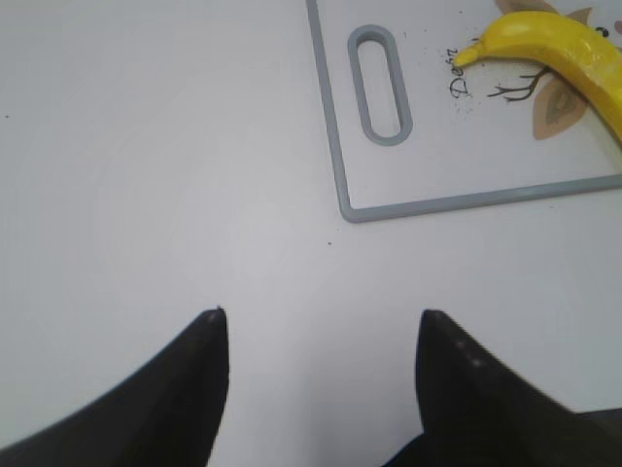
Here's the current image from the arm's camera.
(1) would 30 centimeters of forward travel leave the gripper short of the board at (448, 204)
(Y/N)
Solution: N.
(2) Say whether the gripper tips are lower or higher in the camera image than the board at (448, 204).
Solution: Lower.
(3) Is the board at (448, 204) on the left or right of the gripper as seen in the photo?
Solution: Right.
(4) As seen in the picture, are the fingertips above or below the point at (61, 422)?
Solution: Above.
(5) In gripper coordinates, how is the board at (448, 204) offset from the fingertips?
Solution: 9.8 centimeters to the right, 4.3 centimeters down, 23.9 centimeters forward.
